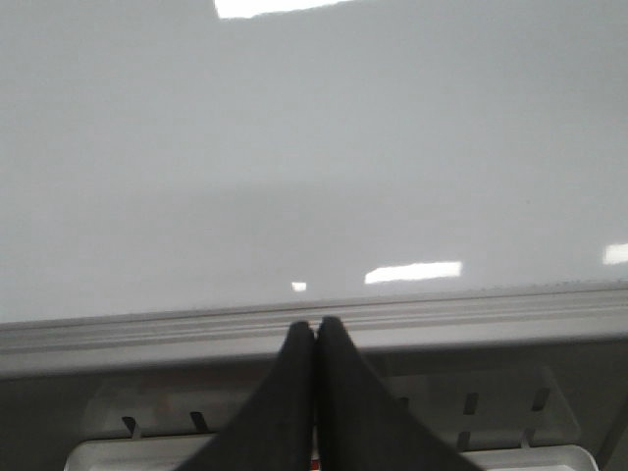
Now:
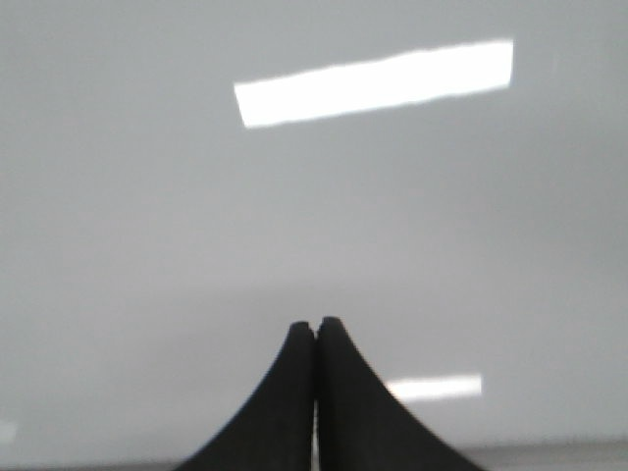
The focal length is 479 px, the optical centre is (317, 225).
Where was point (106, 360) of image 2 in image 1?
[58, 221]
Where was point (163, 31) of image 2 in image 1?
out of view
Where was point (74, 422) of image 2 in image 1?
[29, 286]
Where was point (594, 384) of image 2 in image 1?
[588, 238]
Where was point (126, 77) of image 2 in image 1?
out of view
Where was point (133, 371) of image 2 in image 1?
[90, 233]
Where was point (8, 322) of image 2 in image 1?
out of view
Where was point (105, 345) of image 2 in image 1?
[55, 206]
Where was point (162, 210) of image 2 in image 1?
[106, 50]
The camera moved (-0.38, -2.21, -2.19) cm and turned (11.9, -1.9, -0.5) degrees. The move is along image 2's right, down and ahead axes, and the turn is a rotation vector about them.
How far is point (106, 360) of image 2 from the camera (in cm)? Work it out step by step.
Same point in image 1: (58, 221)
Lens distortion: small
Corrected for the turn = (58, 221) rotated by (-11.9, 1.9, 0.5) degrees = (73, 319)
Shift in y = 319 - 360 = -41 px
Pixels from centre = 319 - 225 = 94 px
Depth = (focal length * move down - pixels from centre * move ahead) / shift = (479 * (-2.21) - 94 * (-2.19)) / (-41) = (-1058.59 - (-205.86)) / (-41) = -852.73 / (-41) = 20.8 cm
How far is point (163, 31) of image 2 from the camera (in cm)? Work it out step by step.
Same point in image 1: out of view, so can't triangulate
Estimated depth ~ 24.9 cm
